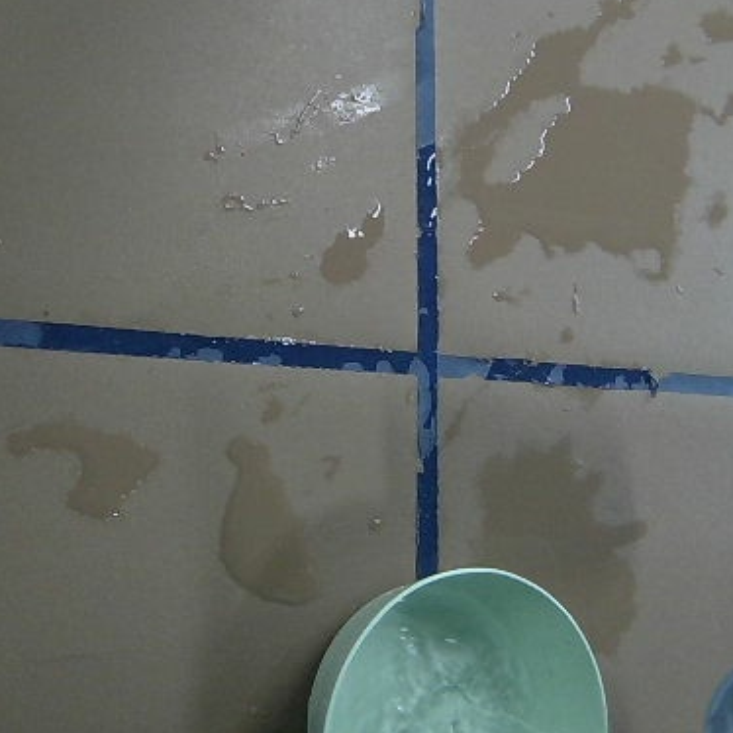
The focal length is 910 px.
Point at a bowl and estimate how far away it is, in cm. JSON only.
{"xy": [469, 653], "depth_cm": 37.7}
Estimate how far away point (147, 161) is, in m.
0.37
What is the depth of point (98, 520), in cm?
33.4
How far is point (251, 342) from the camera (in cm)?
37.0
